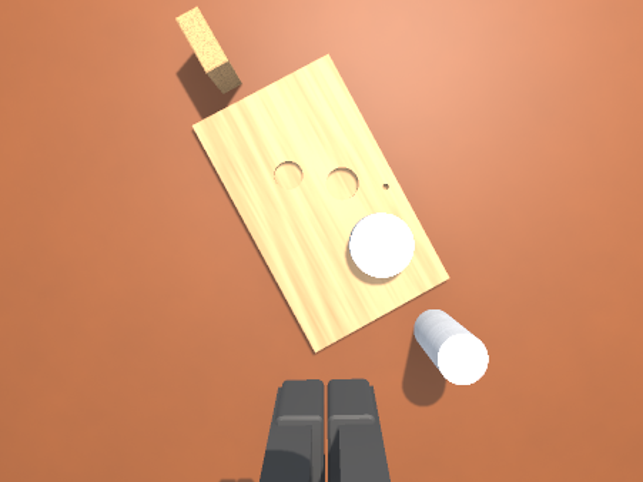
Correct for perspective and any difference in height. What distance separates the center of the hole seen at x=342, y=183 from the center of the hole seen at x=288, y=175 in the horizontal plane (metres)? about 0.038 meters
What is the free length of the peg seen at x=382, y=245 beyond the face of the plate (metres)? about 0.017 meters
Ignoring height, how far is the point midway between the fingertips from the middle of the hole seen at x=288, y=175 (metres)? about 0.072 meters
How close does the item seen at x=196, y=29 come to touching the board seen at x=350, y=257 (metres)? about 0.011 meters
